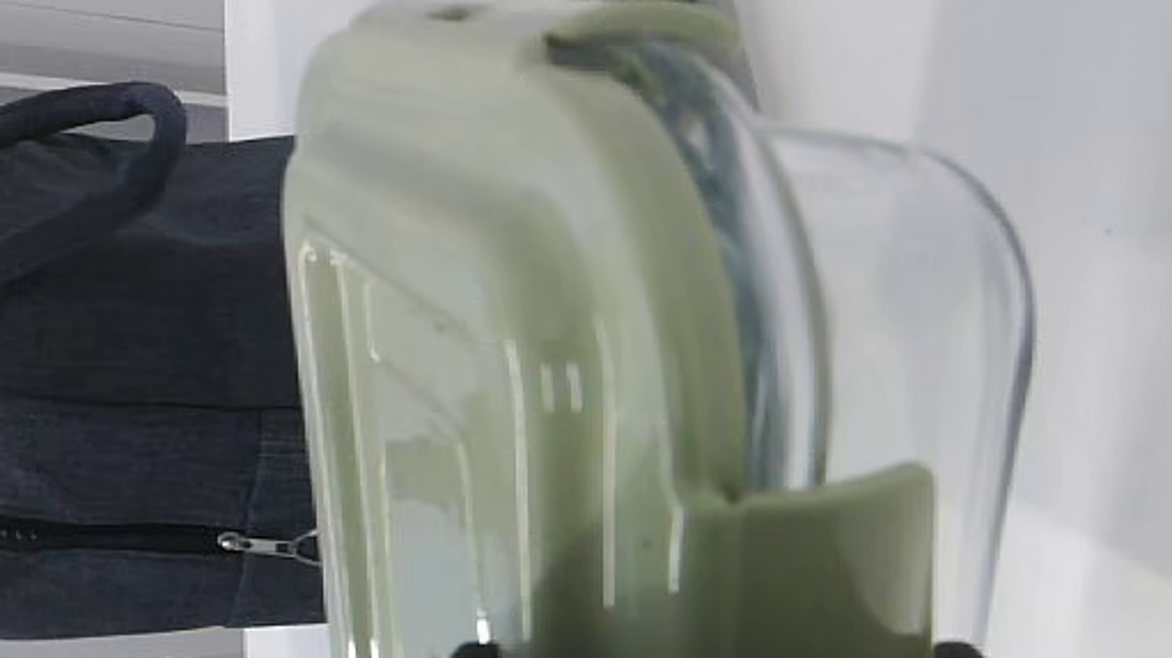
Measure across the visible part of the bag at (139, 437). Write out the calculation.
Actual span: about 20.5 cm
Opposite edges: (116, 86), (153, 631)
Apparent span = sqrt((153 - 116)^2 + (631 - 86)^2) = 546 px
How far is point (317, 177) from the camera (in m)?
0.14
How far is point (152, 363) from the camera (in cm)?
38.0
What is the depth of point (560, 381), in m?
0.09
